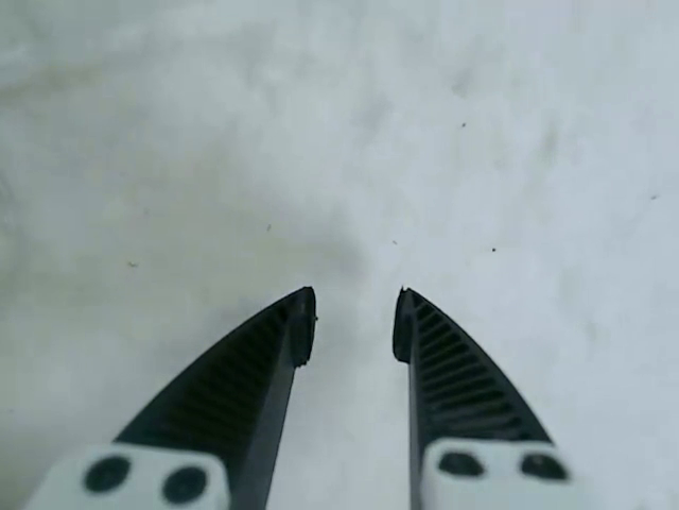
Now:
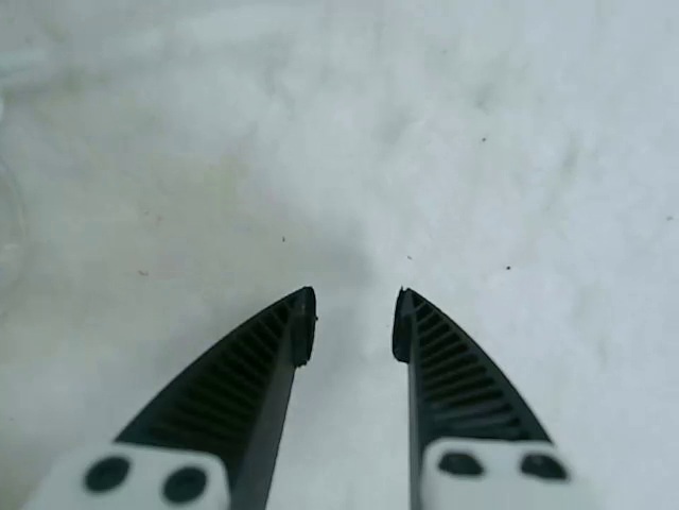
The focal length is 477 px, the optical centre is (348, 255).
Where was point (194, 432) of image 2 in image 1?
on the gripper
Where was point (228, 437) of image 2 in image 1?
on the gripper
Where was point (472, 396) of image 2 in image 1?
on the gripper
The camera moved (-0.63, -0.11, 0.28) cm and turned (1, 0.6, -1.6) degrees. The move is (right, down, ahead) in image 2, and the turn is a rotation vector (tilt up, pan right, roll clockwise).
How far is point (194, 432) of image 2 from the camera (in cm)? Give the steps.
In image 1: it moves with the camera, so can't triangulate
Depth ~ 8.4 cm
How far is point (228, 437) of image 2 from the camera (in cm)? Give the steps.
In image 1: it moves with the camera, so can't triangulate
Depth ~ 8.5 cm
